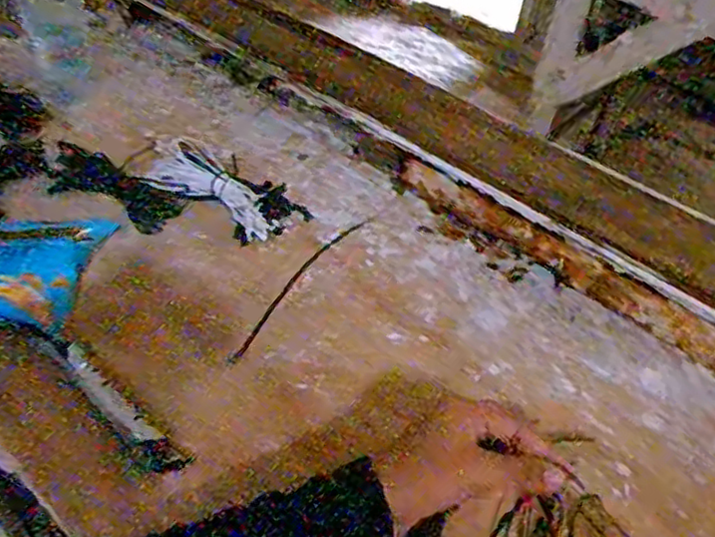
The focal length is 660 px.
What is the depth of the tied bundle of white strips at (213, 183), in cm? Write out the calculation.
Opposite edges: (158, 158), (277, 227)
True size ≈ 13.2 cm
Size in pixels = √((277 − 158)² + (227 − 158)²) = 138 px
Depth = focal length × true size / size in pixels = 660 × 13.2 / 138 = 63.1 cm
